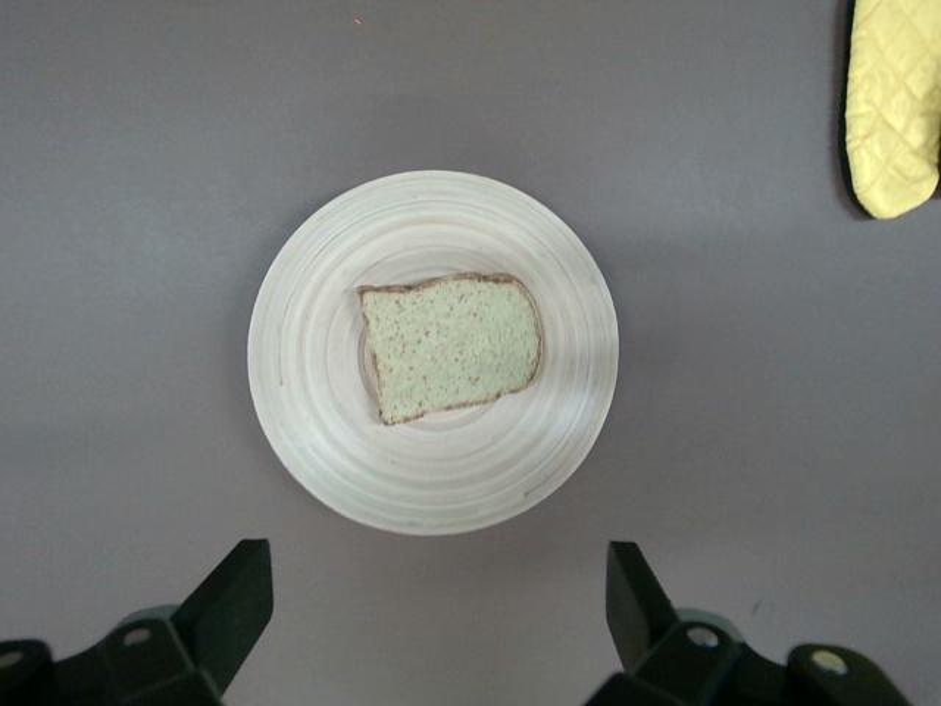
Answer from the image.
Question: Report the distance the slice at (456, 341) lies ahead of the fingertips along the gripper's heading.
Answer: Roughly 31.2 cm ahead of the tips.

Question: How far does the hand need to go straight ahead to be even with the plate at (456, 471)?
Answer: 33.3 cm ahead.

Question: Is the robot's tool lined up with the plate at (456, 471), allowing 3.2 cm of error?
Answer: No

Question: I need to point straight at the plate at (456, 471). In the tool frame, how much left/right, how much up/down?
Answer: Shift 0.7 cm left and 6.6 cm down.

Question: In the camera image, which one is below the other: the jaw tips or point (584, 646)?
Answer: Point (584, 646) appears below the jaw tips in the camera image.

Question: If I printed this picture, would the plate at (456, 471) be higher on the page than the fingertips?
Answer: Yes.

